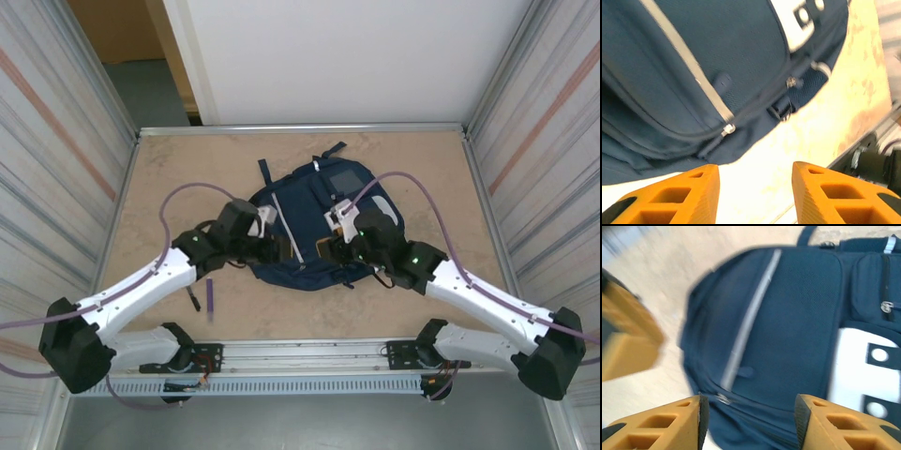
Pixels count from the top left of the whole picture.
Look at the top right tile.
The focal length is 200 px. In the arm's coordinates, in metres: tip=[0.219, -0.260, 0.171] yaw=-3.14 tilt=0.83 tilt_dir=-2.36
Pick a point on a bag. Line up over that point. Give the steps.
Bag: pixel (692, 51)
Spot straight below the gripper: (686, 146)
Error right in the image ≈ -0.003 m
Error up in the image ≈ 0.075 m
Image right, in the arm's axes = (cos(yaw), sin(yaw)) = (cos(-3.14), sin(-3.14)) = (-1.000, -0.002)
Image up, in the arm's axes = (-sin(yaw), cos(yaw)) = (0.002, -1.000)
Move = error right × image right + error up × image up = -0.003 × (-1.000, -0.002) + 0.075 × (0.002, -1.000) = (0.003, -0.075) m
Goal = tip + move = (0.219, -0.260) + (0.003, -0.075) = (0.222, -0.335) m
Distance to move = √(0.003² + (-0.075)²) = 0.075 m
Lined up already (within 0.02 m)? 0.075 ≥ 0.02, so no
